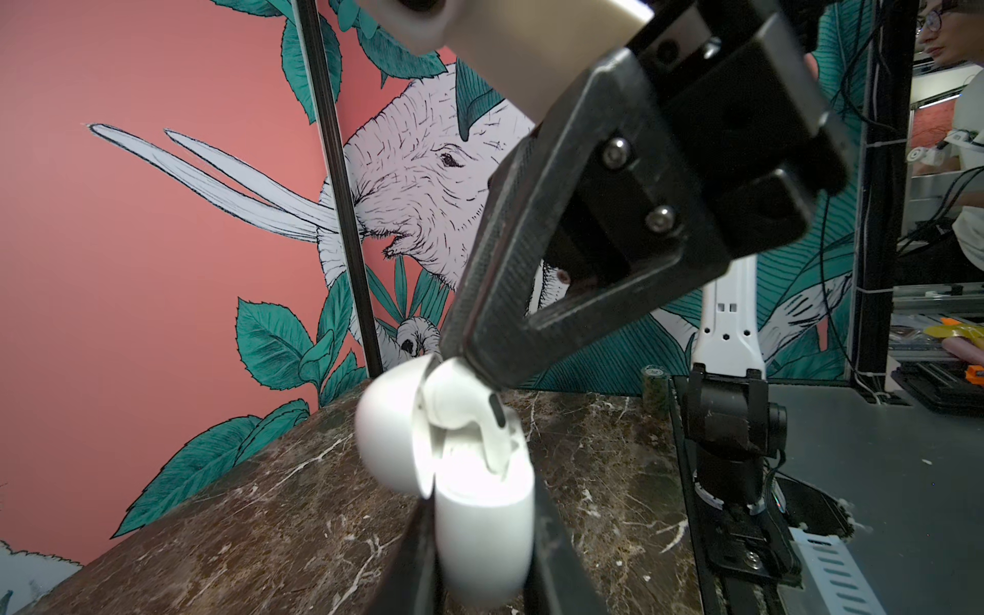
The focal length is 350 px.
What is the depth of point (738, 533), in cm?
34.7
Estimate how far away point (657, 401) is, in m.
0.58
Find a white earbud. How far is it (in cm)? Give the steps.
Position in the image: (462, 410)
Edges: (428, 375), (509, 452)
Size in the image = sqrt((509 - 428)^2 + (452 - 375)^2) = 112 px
Actual size ≈ 2.4 cm
Depth = focal length * actual size / size in the image = 350 * 2.4 / 112 = 7.5 cm
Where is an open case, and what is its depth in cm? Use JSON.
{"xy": [481, 512], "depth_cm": 6.2}
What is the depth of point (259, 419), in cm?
70.8
